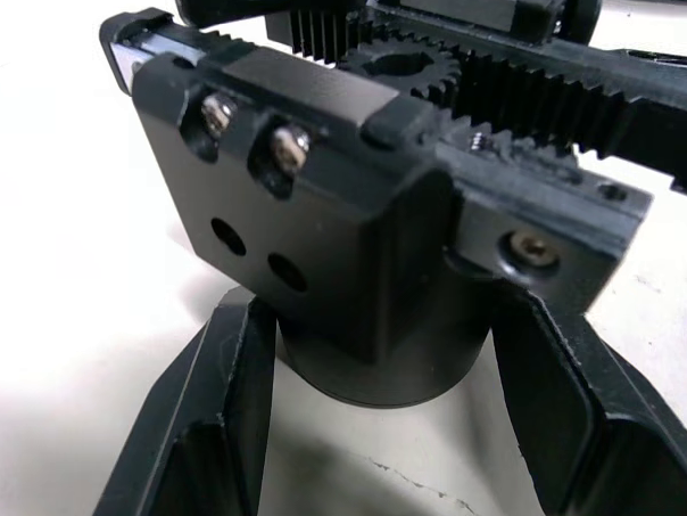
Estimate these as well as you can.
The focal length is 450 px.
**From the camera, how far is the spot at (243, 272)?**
0.064 metres.

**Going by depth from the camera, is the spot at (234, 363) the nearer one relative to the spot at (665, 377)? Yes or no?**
Yes.

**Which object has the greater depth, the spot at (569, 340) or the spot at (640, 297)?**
The spot at (640, 297).

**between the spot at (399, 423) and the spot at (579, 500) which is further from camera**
The spot at (399, 423).

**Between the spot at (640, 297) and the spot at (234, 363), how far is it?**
0.102 metres.

